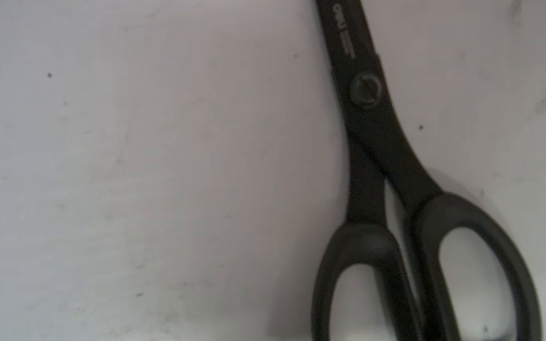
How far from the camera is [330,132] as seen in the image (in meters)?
0.103

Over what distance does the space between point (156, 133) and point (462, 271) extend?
10.6 centimetres

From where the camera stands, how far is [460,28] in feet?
0.337

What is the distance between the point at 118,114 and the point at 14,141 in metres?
0.030

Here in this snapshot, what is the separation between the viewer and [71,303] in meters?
0.102

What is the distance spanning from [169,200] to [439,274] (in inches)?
3.34

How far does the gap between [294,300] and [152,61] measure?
8.0 centimetres

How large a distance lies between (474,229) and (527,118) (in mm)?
38

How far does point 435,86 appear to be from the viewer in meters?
0.103

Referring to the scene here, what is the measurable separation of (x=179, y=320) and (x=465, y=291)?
0.094 metres

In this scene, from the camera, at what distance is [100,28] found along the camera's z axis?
0.097 meters

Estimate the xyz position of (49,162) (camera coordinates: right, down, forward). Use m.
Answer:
(-0.064, -0.002, 0.099)

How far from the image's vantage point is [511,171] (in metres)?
0.106

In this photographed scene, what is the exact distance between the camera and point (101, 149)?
0.099 metres

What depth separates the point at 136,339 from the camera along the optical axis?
104 millimetres

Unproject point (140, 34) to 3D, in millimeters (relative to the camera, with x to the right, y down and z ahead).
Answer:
(-38, -36, 98)

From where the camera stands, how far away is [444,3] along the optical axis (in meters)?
0.102

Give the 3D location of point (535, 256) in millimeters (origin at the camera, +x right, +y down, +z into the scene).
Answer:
(88, 27, 108)
